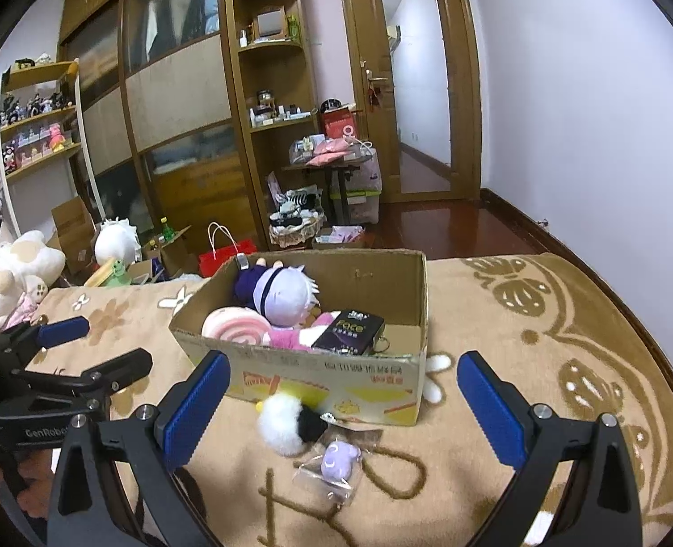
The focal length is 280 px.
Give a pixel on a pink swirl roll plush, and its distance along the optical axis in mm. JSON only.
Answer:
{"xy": [238, 329], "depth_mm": 274}

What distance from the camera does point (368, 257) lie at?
0.305 m

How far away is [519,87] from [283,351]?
186.1 cm

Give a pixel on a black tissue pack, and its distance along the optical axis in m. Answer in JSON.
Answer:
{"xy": [350, 331], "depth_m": 0.247}

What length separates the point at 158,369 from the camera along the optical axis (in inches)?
13.13

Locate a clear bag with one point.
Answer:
[338, 463]

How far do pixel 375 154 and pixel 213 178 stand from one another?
0.920 meters

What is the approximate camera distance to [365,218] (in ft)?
5.413

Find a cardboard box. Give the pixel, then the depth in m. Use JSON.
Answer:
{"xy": [327, 380], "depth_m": 0.210}

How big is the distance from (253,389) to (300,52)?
1.583m

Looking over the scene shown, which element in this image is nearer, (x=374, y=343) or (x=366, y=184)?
(x=374, y=343)

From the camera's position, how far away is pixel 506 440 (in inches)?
2.34

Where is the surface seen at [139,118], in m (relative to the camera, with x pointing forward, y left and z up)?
(1.060, 1.109, 0.861)

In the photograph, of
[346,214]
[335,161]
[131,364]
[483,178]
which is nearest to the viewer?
[131,364]

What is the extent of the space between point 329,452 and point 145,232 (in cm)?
188.9

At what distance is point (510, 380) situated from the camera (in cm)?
23.8

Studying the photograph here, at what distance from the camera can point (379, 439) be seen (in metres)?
0.226

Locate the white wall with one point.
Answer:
(591, 134)

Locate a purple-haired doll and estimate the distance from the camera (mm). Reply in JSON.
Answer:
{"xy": [283, 295], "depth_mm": 297}

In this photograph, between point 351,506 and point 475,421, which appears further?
point 475,421

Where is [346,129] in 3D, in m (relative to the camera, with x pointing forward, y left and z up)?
(1.548, -0.058, 0.891)

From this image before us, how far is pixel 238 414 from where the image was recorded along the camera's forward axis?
0.268m

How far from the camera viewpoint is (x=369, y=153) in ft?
4.465
